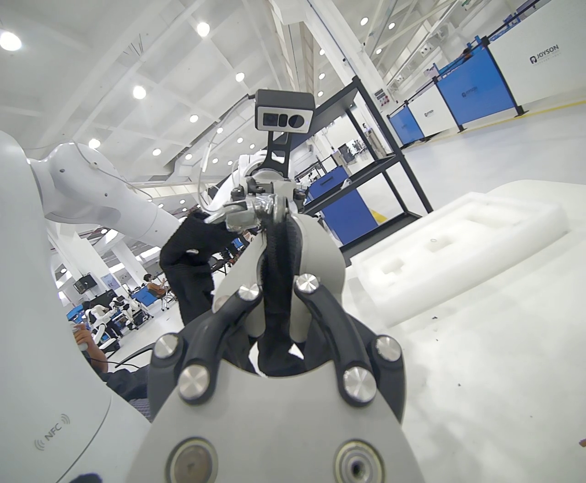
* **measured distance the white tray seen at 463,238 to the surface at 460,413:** 0.27 meters
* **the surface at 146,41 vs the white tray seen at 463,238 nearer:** the white tray seen at 463,238
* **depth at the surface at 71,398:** 0.22 meters
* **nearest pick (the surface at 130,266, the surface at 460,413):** the surface at 460,413
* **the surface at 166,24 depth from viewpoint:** 3.03 meters
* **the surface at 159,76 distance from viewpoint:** 3.73 meters
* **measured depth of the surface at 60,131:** 3.41 meters
